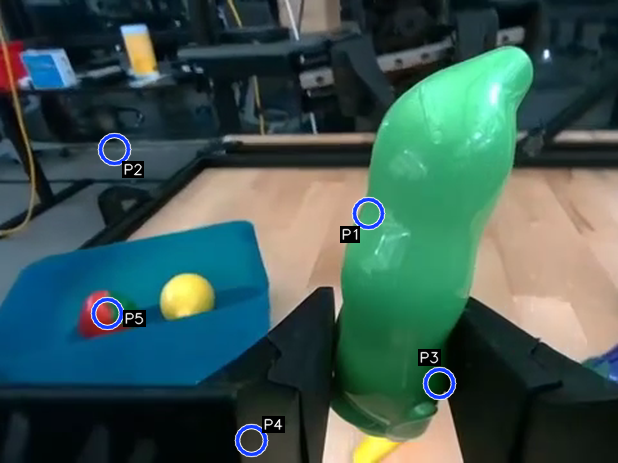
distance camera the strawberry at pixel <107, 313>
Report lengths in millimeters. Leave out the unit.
336
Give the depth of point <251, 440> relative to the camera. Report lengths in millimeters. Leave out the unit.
41
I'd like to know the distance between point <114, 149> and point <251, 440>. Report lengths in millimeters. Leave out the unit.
4059
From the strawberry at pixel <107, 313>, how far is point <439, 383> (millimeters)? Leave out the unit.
311
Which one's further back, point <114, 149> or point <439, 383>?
point <114, 149>
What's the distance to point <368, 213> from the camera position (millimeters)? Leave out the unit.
83
